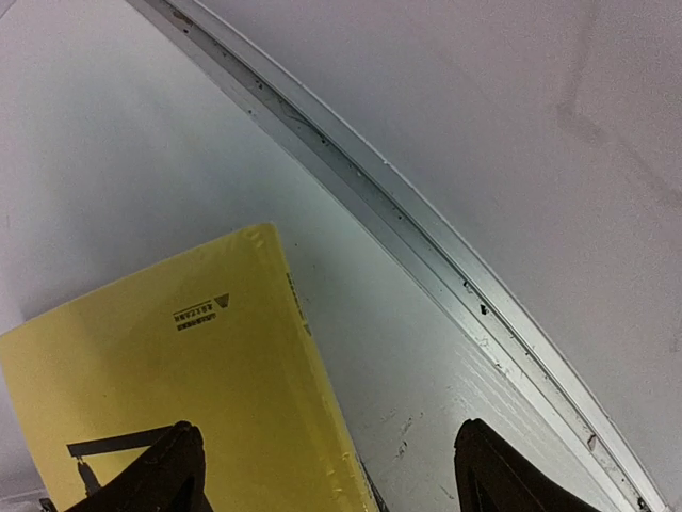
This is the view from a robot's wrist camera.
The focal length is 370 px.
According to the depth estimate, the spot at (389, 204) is 0.145 metres from the camera.
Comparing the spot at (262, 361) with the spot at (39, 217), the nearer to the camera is the spot at (262, 361).
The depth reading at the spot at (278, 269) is 0.115 metres.
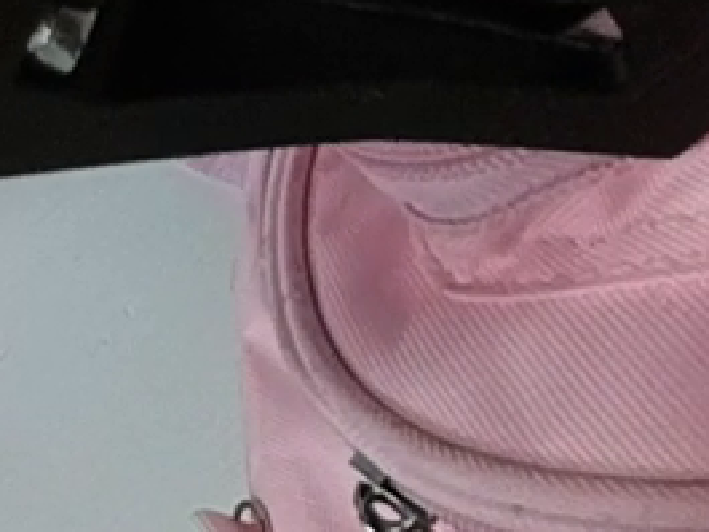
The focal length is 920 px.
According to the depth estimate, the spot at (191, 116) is 0.073 metres from the camera.
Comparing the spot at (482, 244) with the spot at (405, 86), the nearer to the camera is the spot at (405, 86).
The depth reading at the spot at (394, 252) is 0.117 metres.
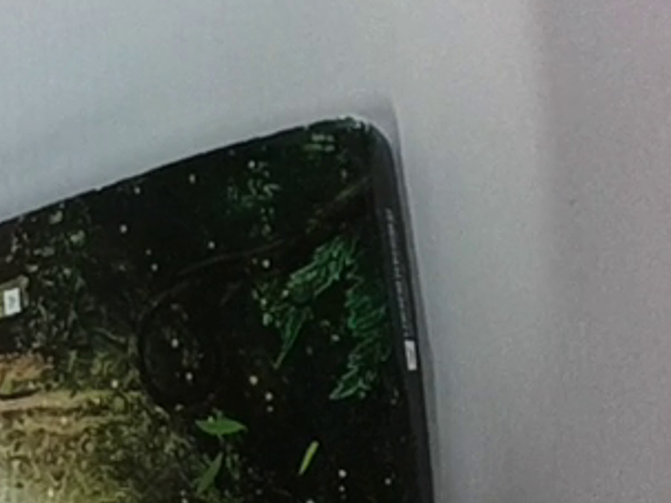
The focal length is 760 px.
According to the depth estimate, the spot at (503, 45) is 0.109 metres from the camera.
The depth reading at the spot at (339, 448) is 0.101 metres.
